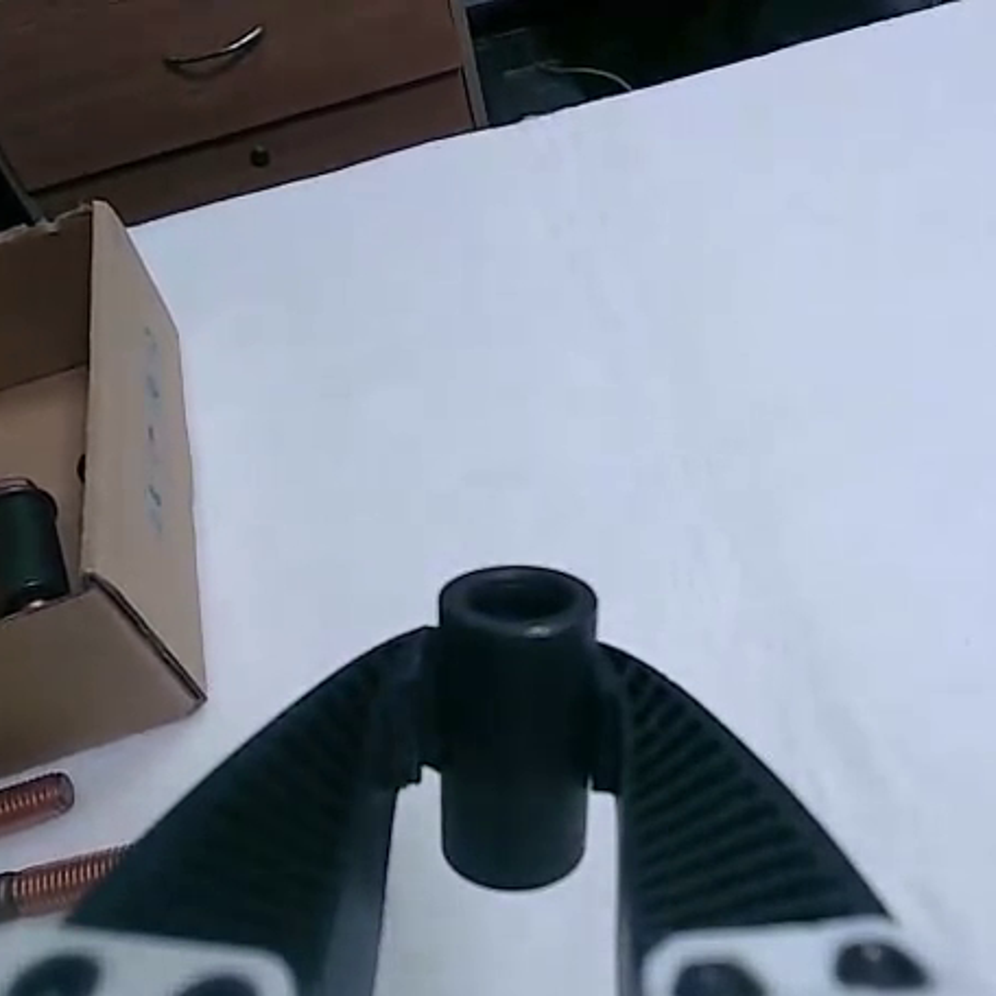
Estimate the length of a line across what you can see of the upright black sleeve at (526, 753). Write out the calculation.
True size ≈ 4.3 cm
Edge pixels: (519, 891), (536, 565)
Apparent size = √((536 - 519)² + (891 - 565)²) = 326 px
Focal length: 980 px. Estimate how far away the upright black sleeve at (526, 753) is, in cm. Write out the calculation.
Distance = focal length × true size / apparent size = 980 × 4.3 / 326 = 12.9 cm
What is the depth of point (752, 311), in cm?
27.2
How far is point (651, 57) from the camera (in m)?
1.275
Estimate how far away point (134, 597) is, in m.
0.197
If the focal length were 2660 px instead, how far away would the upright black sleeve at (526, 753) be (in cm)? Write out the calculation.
Distance = focal length × true size / apparent size = 2660 × 4.3 / 326 = 35.1 cm
